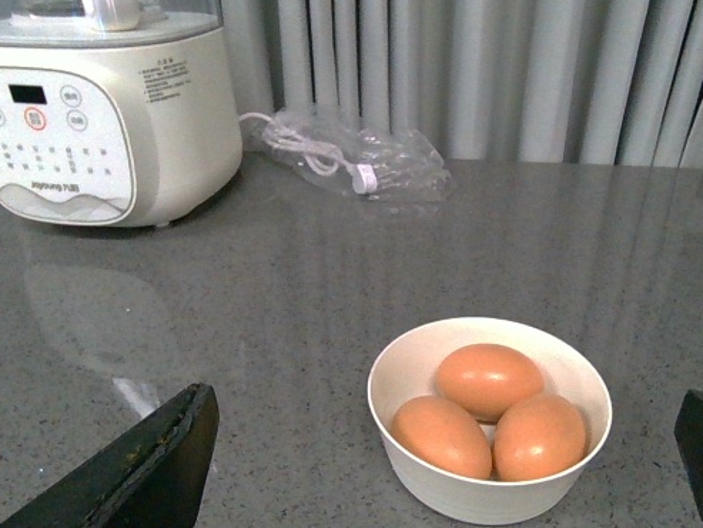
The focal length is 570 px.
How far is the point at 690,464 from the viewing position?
0.09 m

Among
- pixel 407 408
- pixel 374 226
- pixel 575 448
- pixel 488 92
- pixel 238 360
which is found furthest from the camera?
pixel 488 92

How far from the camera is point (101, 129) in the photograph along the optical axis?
46.5 cm

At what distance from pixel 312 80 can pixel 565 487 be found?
576 millimetres

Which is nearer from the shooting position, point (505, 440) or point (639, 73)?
point (505, 440)

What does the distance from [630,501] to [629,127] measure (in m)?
0.54

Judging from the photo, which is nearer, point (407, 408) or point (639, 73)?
point (407, 408)

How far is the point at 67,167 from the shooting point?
48.7 centimetres

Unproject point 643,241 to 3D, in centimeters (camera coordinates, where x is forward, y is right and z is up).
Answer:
(50.5, 27.0, 2.1)

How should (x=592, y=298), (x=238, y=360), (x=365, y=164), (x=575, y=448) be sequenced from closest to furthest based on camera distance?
(x=575, y=448), (x=238, y=360), (x=592, y=298), (x=365, y=164)

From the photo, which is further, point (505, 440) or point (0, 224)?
point (0, 224)

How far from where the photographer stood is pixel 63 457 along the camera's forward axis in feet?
1.01

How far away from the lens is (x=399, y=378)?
30.3 centimetres

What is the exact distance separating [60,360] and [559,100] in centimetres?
58.2

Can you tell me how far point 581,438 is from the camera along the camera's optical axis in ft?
0.83

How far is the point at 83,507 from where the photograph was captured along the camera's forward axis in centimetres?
6.9

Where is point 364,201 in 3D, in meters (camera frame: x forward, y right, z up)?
(0.602, 0.014, 0.065)

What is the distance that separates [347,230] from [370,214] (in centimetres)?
4.1

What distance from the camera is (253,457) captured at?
0.986ft

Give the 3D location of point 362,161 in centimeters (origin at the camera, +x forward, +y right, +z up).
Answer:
(61.8, 1.3, 11.0)

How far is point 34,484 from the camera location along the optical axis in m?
0.29

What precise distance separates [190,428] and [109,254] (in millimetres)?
462

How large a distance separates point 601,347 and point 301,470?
216mm
